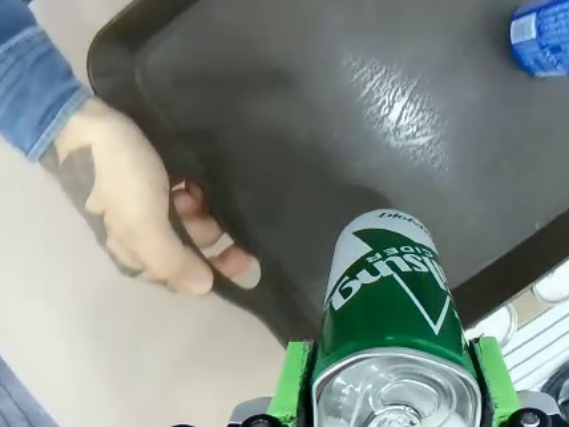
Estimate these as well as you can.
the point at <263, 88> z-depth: 11 inches
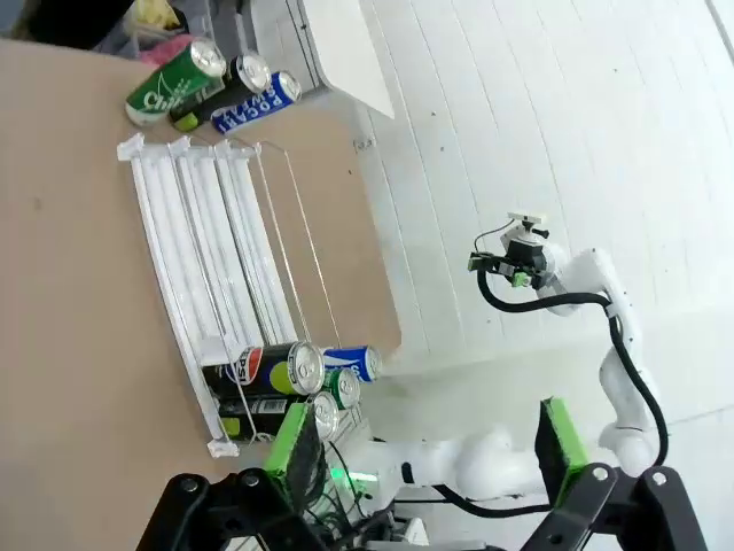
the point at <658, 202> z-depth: 59 inches
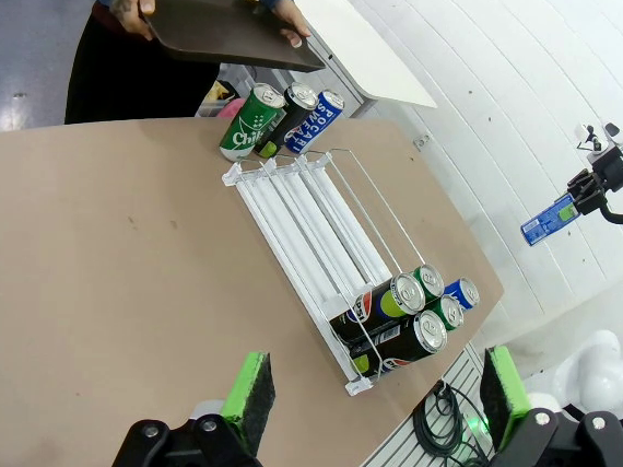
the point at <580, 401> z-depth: 27 inches
